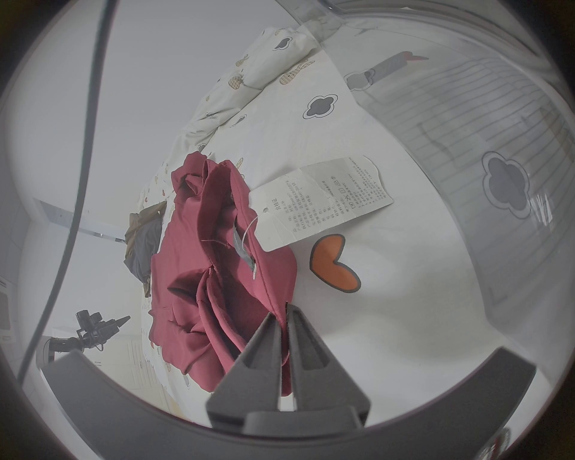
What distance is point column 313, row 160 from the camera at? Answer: around 143mm
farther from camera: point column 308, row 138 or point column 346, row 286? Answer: point column 308, row 138
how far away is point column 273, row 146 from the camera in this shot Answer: around 190mm
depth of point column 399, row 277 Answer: around 79mm
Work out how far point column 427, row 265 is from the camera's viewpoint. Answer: around 70mm
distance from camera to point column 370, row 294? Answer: around 87mm
